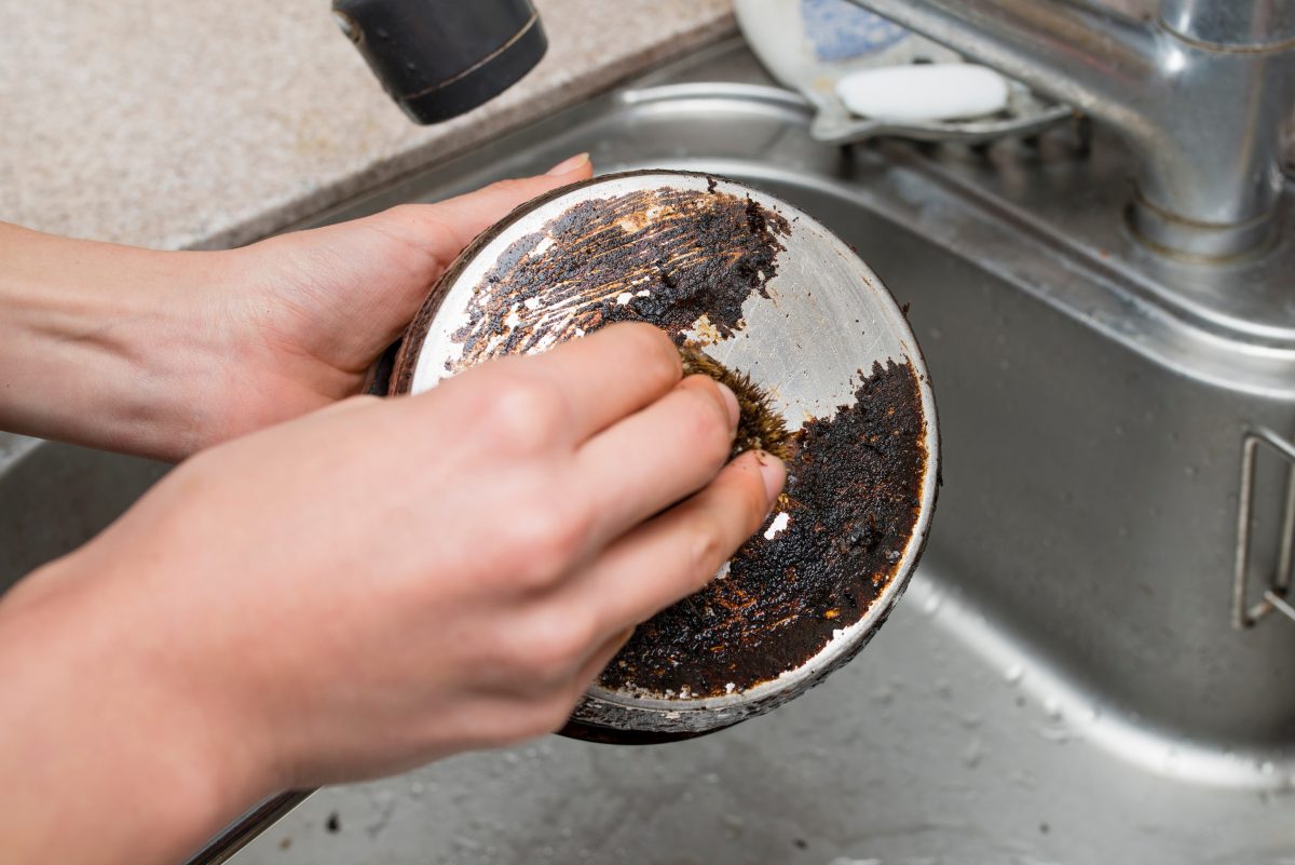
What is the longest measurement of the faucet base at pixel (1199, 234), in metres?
~0.056 metres
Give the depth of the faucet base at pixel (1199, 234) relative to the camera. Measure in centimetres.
~68.4 centimetres
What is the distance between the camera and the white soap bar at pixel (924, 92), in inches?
~28.7 inches
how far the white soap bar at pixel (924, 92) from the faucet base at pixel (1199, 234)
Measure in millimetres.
~126 millimetres
